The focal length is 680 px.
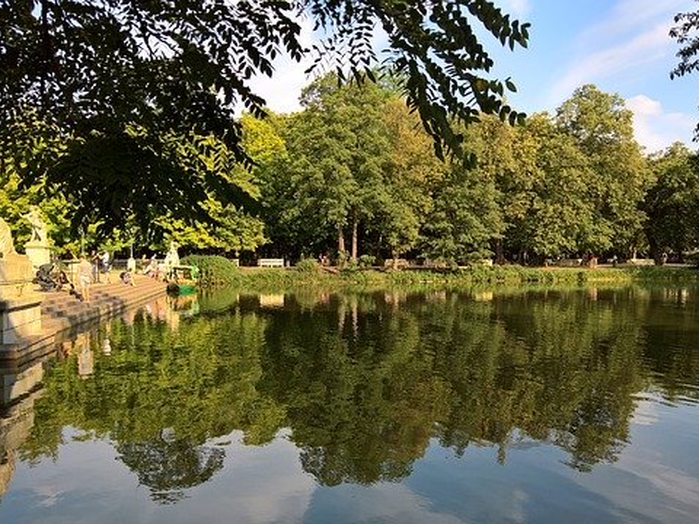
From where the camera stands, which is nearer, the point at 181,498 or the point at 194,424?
the point at 181,498

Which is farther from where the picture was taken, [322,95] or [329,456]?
[322,95]

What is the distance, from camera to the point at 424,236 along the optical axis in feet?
160

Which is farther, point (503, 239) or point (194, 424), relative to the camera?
point (503, 239)

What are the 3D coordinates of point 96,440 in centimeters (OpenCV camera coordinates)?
(-311, 220, 848)

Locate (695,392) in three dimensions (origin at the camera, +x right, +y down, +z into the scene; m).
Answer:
(5.98, 2.26, 11.52)

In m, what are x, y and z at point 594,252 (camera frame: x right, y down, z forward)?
(20.55, -0.79, 56.10)

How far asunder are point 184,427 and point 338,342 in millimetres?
8185

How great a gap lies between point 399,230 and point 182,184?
139ft

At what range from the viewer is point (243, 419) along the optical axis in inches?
375

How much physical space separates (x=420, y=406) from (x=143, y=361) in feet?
21.5

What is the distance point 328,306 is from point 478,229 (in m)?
21.2

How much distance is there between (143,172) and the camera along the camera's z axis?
3.49 meters

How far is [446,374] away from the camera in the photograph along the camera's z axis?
497 inches

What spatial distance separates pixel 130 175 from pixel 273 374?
957 centimetres

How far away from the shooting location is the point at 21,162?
12.6 ft

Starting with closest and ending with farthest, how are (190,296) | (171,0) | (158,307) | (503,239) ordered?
1. (171,0)
2. (158,307)
3. (190,296)
4. (503,239)

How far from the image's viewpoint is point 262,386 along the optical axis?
11601mm

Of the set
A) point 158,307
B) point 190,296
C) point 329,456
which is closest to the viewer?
point 329,456

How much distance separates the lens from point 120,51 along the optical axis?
13.1 ft

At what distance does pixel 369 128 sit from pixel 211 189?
1675 inches

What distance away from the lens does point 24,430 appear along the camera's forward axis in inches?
345

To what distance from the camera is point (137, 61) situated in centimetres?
394
